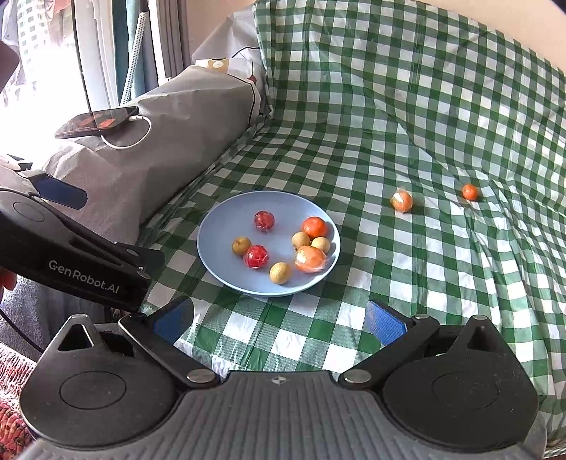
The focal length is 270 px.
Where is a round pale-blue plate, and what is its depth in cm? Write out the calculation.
Pixel: (212, 244)
Edge pixels: (196, 243), (340, 243)
Apparent span = 340 - 196 = 144 px
True span ≈ 19.5 cm
Depth = focal length · true span / apparent span = 270 · 19.5 / 144 = 36.6 cm
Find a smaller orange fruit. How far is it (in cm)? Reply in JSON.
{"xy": [469, 192], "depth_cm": 46.9}
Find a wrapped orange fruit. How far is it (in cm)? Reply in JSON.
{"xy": [402, 201], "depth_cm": 43.4}
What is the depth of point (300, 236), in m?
0.364
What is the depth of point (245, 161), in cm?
54.2
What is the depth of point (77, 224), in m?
0.104
